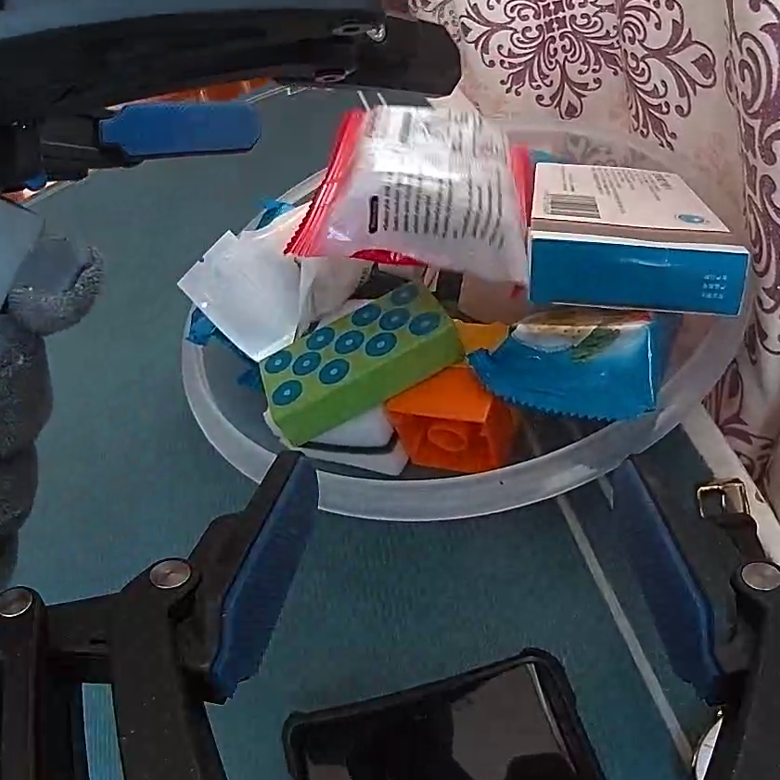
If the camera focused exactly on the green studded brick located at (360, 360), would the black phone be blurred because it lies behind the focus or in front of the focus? In front of the focus
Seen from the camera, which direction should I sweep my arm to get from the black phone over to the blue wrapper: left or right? Right
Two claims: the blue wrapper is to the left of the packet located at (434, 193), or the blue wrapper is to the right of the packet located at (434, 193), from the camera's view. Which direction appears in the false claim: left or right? Left
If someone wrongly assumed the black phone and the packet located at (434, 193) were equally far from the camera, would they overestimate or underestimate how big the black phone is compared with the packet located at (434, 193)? Overestimate
